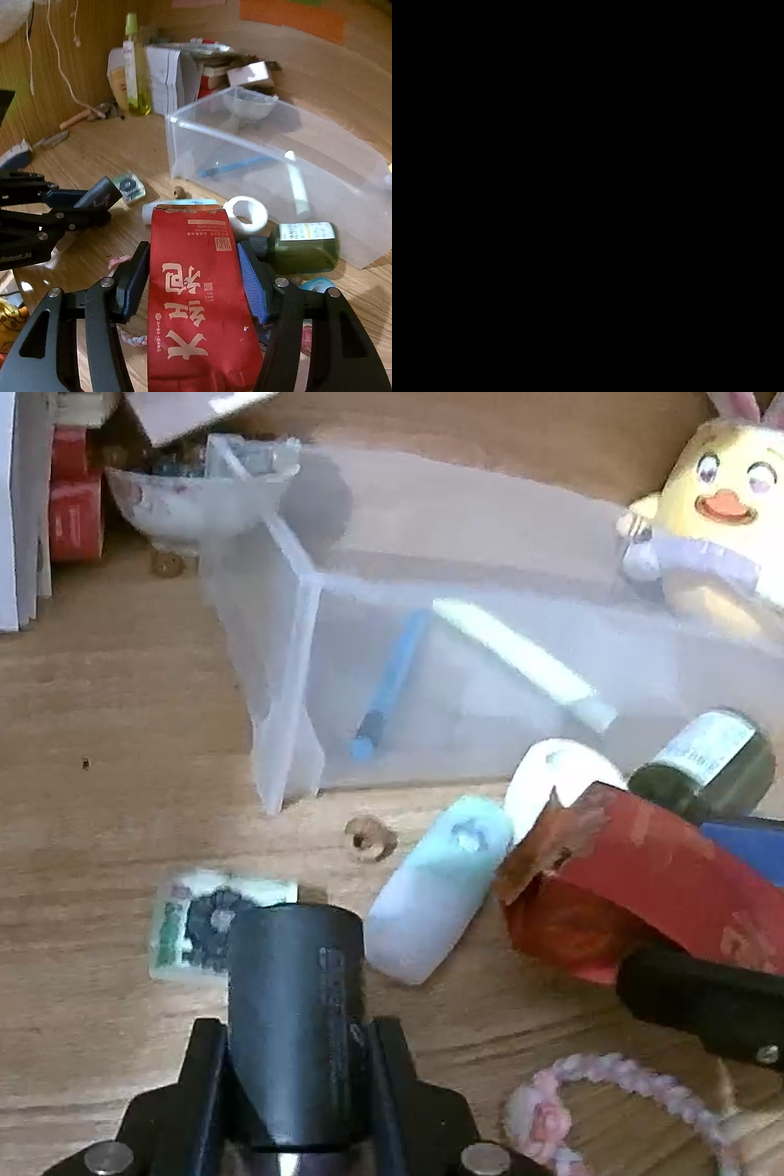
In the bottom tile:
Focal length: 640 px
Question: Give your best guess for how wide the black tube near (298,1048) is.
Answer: 0.9 in

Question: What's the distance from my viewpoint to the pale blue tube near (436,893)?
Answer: 6.6 in

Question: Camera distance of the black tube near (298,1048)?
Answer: 4.1 in

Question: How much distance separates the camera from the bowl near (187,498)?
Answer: 10.4 in

